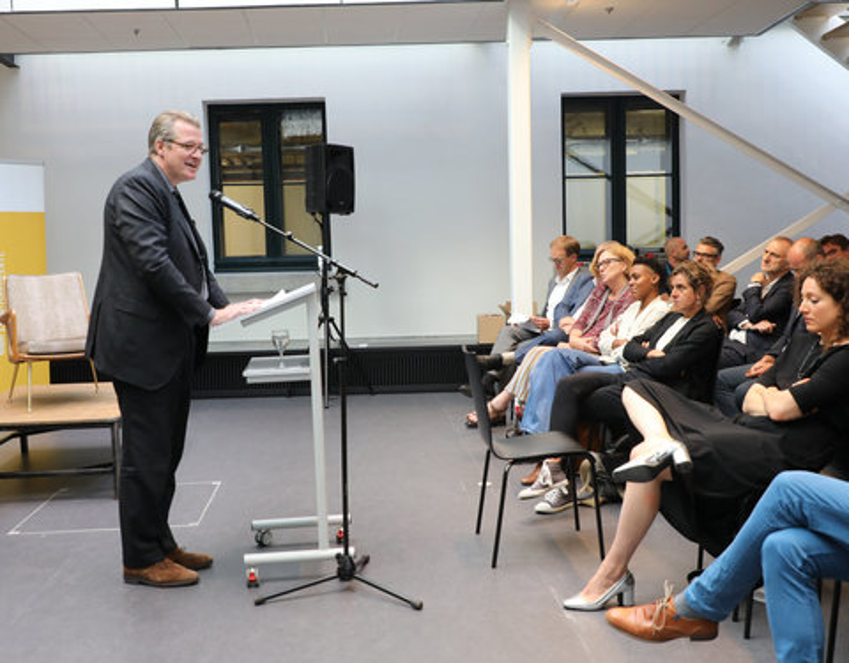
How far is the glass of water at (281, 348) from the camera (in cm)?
380.4
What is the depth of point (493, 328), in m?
7.453
